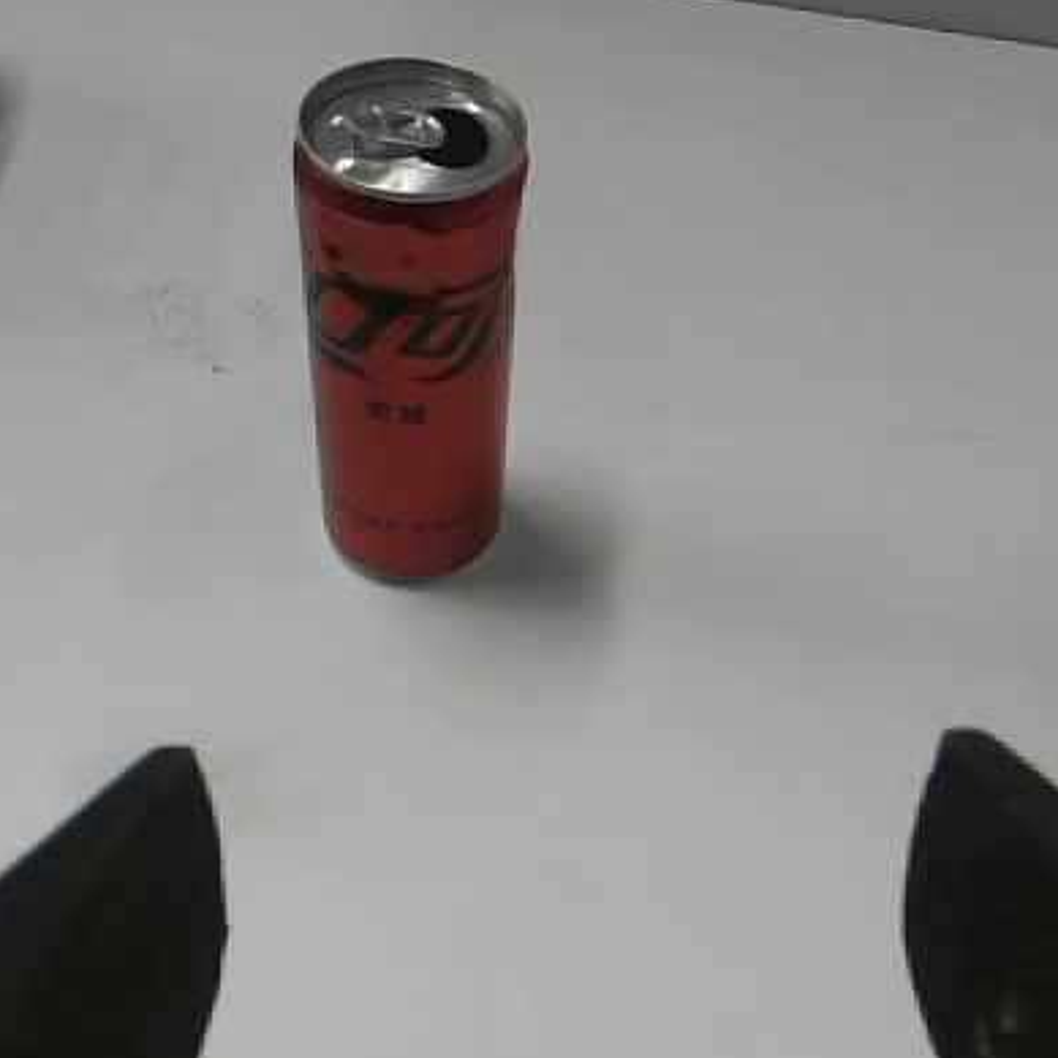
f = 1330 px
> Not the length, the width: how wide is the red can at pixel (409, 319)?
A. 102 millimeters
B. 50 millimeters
B. 50 millimeters
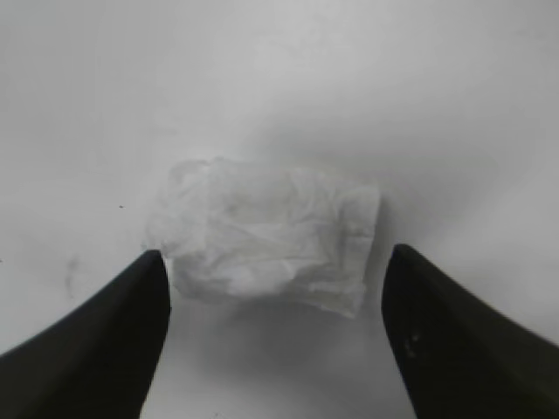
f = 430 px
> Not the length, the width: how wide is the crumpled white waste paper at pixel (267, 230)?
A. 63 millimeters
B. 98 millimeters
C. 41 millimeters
C. 41 millimeters
